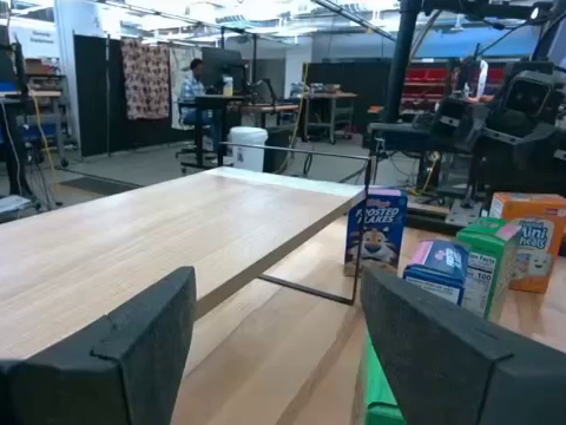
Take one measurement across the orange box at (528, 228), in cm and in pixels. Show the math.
Actual span ≈ 12.7 cm
Opposite edges: (525, 289), (530, 193)
Span in pixels = √((530 - 525)² + (289 - 193)²) = 96 px
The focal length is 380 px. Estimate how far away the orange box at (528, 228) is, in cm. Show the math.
Depth = focal length × actual span / span in pixels = 380 × 12.7 / 96 = 50.3 cm
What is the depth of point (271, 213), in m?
0.33
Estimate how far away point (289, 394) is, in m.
0.33
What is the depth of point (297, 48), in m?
4.88
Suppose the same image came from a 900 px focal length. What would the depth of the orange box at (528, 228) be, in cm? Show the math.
Depth = focal length × actual span / span in pixels = 900 × 12.7 / 96 = 119.1 cm
